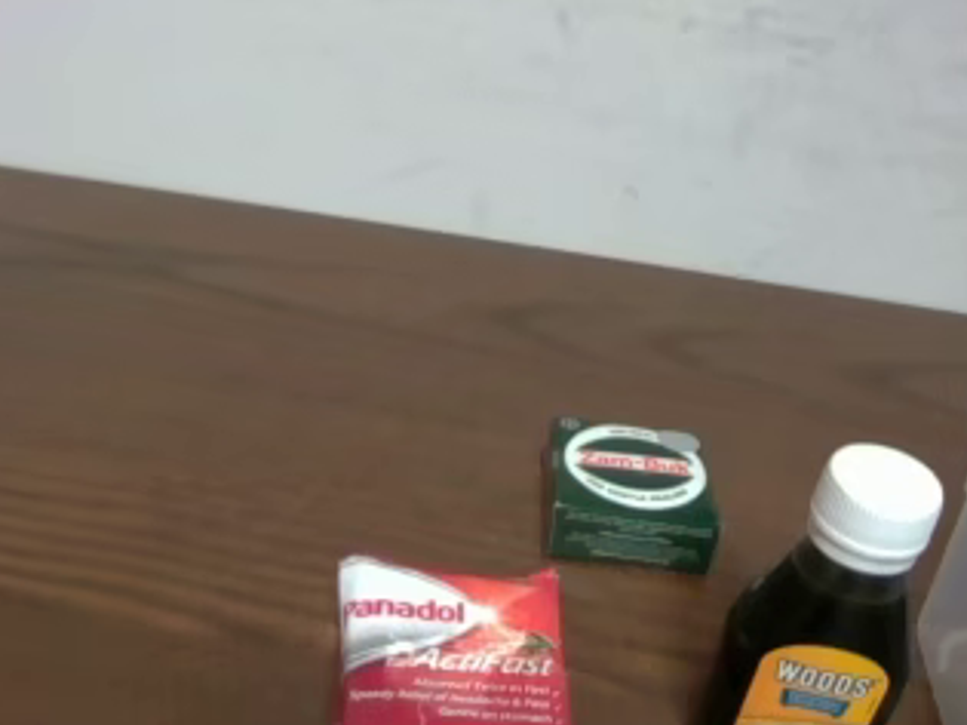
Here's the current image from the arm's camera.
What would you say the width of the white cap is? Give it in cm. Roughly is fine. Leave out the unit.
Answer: 3
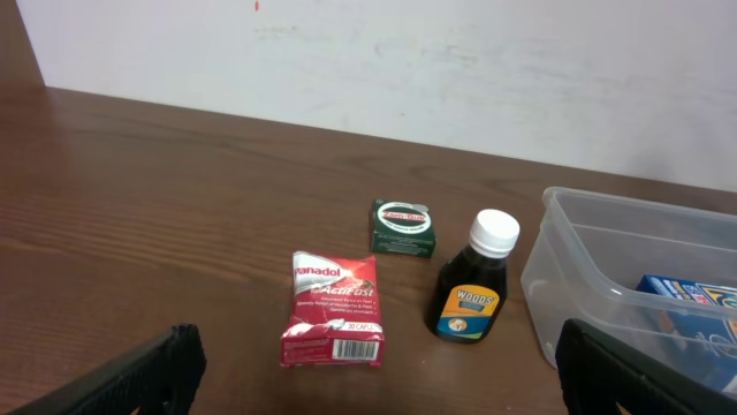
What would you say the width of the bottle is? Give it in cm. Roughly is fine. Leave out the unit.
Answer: 5
